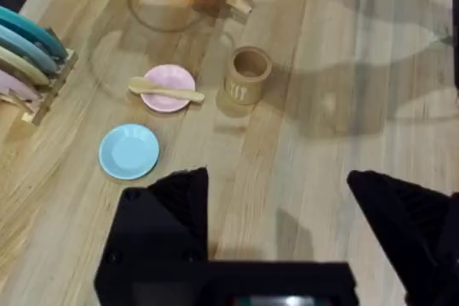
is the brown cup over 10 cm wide Nope.
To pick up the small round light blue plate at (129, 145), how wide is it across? About 7.8 cm.
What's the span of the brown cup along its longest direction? About 7.6 cm.
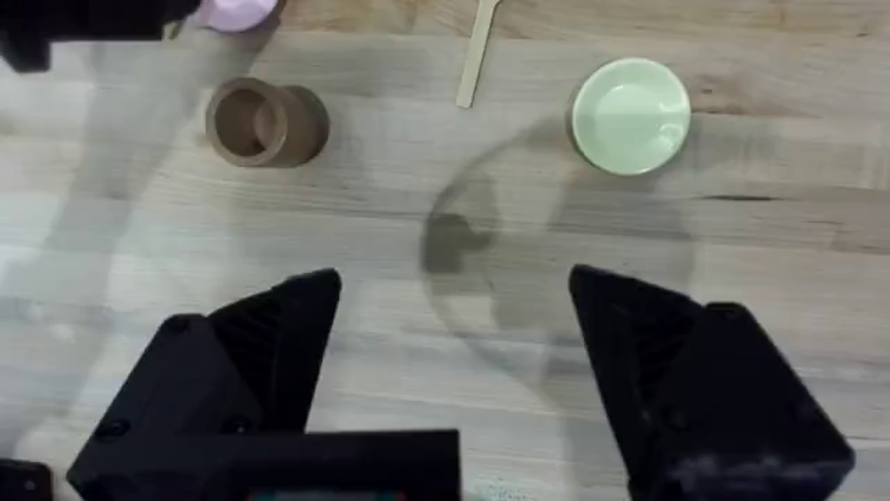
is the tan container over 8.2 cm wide Nope.
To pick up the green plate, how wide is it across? About 7.9 cm.
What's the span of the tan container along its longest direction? About 8.5 cm.
